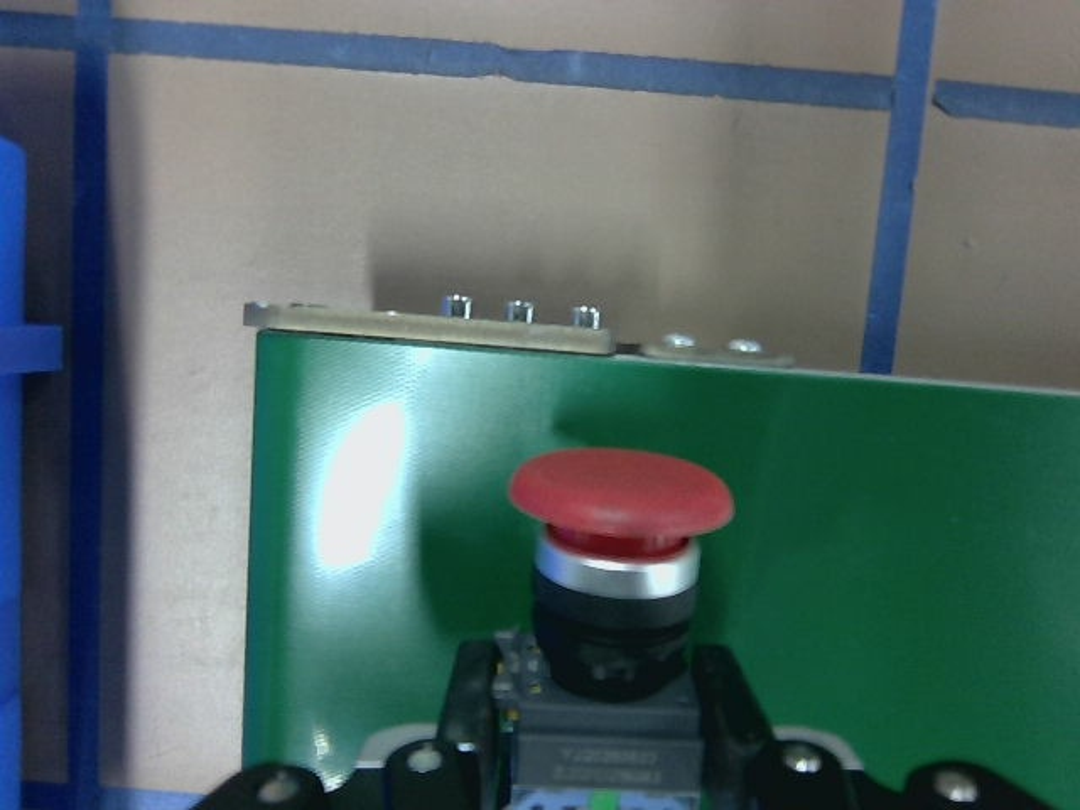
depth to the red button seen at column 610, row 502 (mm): 134
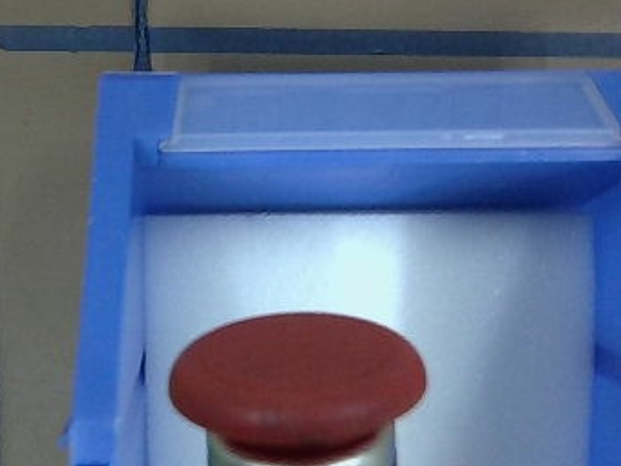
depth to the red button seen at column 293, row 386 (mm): 132
